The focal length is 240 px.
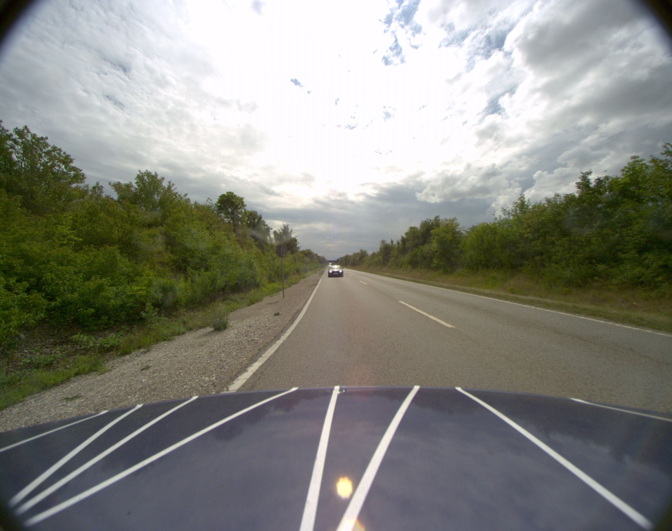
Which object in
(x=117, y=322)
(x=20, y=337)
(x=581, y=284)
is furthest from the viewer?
(x=581, y=284)

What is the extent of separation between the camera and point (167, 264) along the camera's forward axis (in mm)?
9548

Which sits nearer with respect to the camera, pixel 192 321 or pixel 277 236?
pixel 192 321

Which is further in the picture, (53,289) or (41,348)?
(53,289)

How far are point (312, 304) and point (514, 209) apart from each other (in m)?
14.8

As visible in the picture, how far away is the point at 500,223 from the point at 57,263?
23.3 m

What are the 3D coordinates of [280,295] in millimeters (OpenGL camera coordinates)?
(-3497, -1653, -14400)

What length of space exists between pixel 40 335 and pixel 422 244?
32.7 meters

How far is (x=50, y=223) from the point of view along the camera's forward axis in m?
6.96

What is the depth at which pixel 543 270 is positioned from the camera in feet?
40.6

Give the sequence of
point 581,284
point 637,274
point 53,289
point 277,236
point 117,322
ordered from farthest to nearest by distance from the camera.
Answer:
point 277,236 → point 581,284 → point 637,274 → point 117,322 → point 53,289

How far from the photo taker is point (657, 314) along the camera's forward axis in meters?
7.09

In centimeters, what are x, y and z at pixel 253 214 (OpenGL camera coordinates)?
(-1066, 693, -3019)

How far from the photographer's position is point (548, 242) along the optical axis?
12.6 meters

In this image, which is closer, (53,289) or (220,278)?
(53,289)

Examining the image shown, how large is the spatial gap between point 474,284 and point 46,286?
19007 mm

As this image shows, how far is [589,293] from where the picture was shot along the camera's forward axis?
9548 mm

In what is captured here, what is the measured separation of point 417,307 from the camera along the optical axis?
8.40 meters

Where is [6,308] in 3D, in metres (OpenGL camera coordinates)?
(-5.66, -0.69, -4.03)

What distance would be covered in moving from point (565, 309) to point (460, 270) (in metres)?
12.7

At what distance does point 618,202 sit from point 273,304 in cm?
1637

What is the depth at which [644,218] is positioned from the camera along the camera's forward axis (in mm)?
8952

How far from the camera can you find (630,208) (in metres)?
9.64
